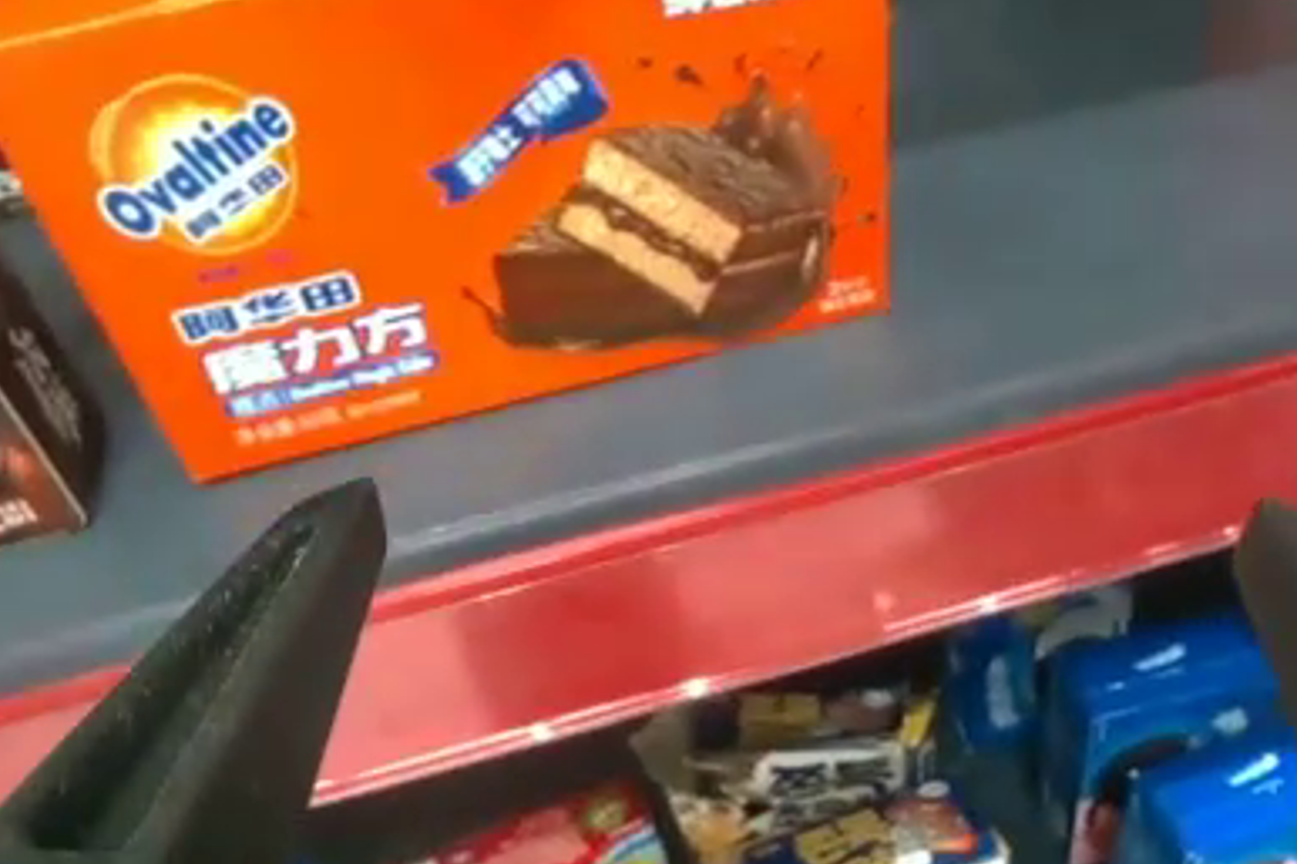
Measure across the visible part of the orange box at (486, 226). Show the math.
Physical size ~ 17.7 cm
Edge pixels: (48, 226), (885, 226)
Size in the image = 885 - 48 = 837 px
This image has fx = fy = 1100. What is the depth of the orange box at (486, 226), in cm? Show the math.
Depth = focal length * physical size / size in the image = 1100 * 17.7 / 837 = 23.3 cm
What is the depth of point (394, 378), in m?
0.25
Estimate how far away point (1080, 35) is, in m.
0.39
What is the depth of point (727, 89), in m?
0.23
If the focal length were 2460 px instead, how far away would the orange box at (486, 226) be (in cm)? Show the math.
Depth = focal length * physical size / size in the image = 2460 * 17.7 / 837 = 52.0 cm
